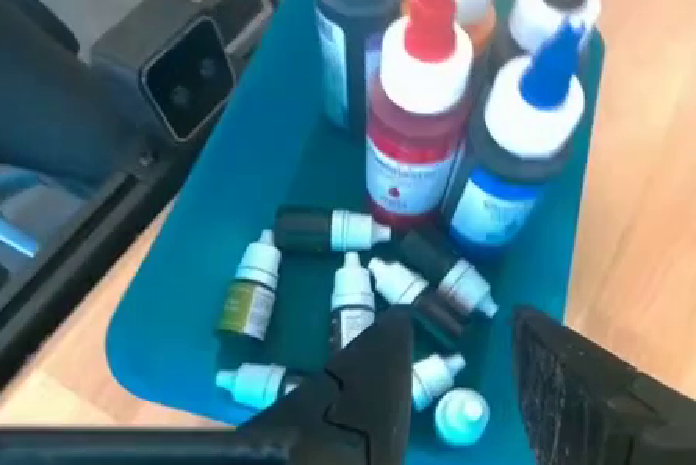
Prompt: Nudge the red bottle at (419,102) a little rightward in the picture: are the small bottle at (246,313) and the red bottle at (419,102) then further apart or closer together?
Response: further apart

Prompt: Pushing a blind up over this picture from the bottom, which disappears first: the small bottle at (246,313) or the red bottle at (419,102)?
Response: the small bottle

Prompt: When a scanner sweeps this picture from top to bottom, does it reach the red bottle at (419,102) later than the small bottle at (246,313)?
Response: no

Prompt: After the wrist spins the camera half a turn around its viewing axis, where would the red bottle at (419,102) be relative to the small bottle at (246,313): left or right?
Response: left

